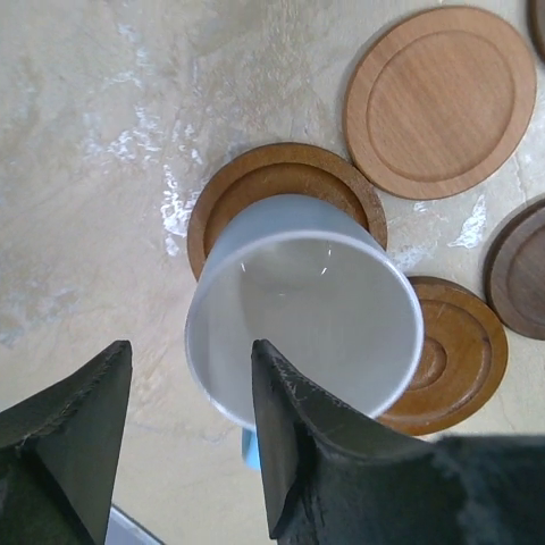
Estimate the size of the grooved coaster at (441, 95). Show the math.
True span ≈ 8.8 cm
Opposite edges: (378, 41), (501, 163)
Span in pixels = sqrt((501 - 378)^2 + (163 - 41)^2) = 173 px
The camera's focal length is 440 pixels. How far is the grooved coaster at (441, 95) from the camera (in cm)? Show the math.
Depth = focal length * true span / span in pixels = 440 * 8.8 / 173 = 22.4 cm
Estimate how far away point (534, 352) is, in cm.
26.8
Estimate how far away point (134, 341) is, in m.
0.292
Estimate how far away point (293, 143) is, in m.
0.227
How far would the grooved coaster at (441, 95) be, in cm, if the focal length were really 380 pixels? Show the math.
Depth = focal length * true span / span in pixels = 380 * 8.8 / 173 = 19.3 cm
